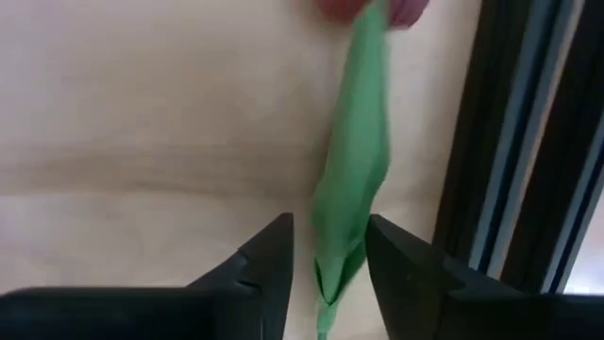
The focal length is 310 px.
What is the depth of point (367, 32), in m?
0.082
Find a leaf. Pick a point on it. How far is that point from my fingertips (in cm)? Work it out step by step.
Where the fingertips would meet: pixel (332, 223), depth ≈ 10.9 cm
Leaf: pixel (344, 235), depth ≈ 9.8 cm
Forward = object depth − fingertip depth = 9.8 − 10.9 = -1.1 cm
Right of the fingertips ≈ 0.3 cm
Down from the fingertips ≈ 0.2 cm
Distance = √(forward² + right² + down²) = √((-1.1)² + 0.3² + 0.2²) = 1.2 cm
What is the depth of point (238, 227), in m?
0.109
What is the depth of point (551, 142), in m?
0.139
